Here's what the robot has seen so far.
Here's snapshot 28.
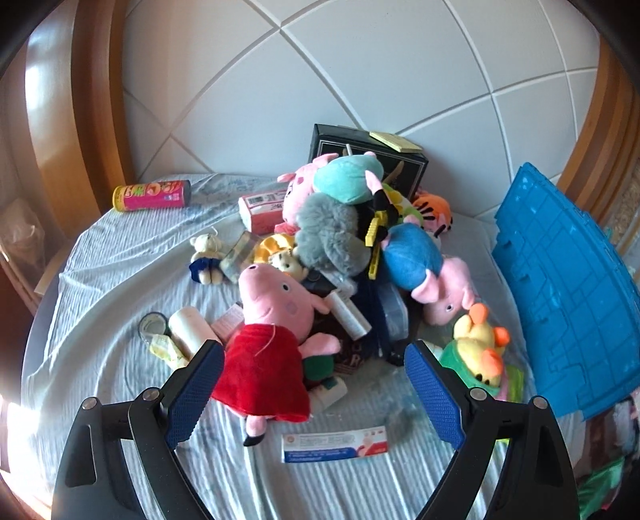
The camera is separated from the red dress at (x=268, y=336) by 25.9 cm.
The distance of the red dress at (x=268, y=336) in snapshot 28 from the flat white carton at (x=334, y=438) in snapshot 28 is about 15.6 cm.
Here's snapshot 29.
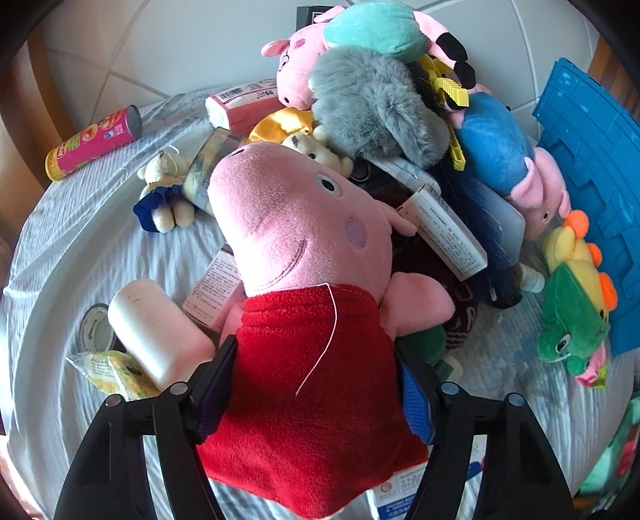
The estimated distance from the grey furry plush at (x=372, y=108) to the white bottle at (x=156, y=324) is 20.8 cm.
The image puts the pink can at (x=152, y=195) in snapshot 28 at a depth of 46.9 cm.
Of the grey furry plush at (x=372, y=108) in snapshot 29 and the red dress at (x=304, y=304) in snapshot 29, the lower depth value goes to the red dress.
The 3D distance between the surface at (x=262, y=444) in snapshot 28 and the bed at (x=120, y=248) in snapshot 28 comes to 48.0 cm.
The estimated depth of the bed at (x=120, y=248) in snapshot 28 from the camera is 41.6 cm.
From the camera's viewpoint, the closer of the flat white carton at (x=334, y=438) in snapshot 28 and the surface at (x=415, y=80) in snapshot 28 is the flat white carton at (x=334, y=438) in snapshot 28.
